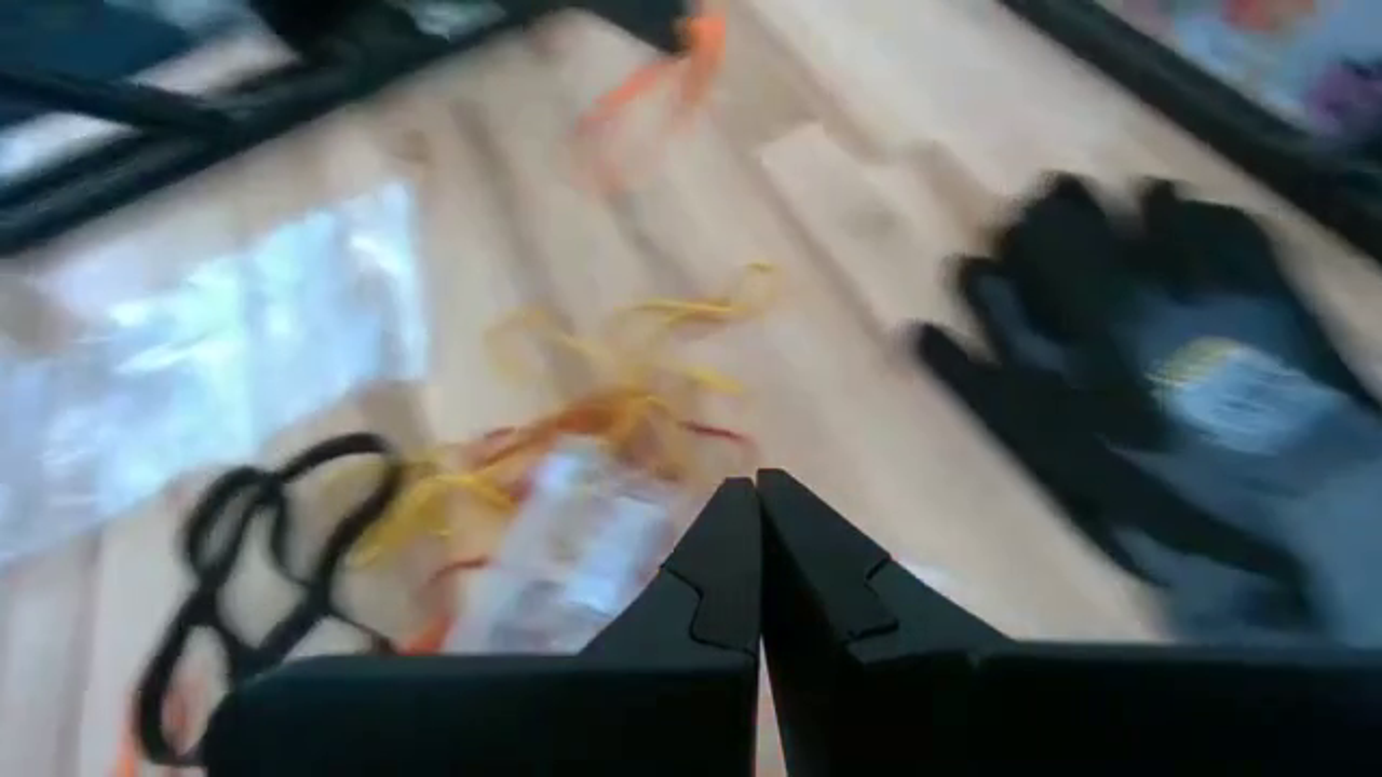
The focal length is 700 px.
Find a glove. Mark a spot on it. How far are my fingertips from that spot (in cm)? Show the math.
Where the fingertips would meet: pixel (755, 508), depth ~ 10.9 cm
Glove: pixel (1169, 396), depth ~ 26.4 cm
Forward = object depth - fingertip depth = 26.4 - 10.9 = 15.5 cm
Right of the fingertips ~ 17.3 cm
Down from the fingertips ~ -1.6 cm
Total distance = sqrt(forward**2 + right**2 + down**2) = sqrt(15.5**2 + 17.3**2 + (-1.6)**2) = 23.3 cm
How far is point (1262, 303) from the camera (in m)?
0.267
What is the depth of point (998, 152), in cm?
36.5
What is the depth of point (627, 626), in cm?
6.2
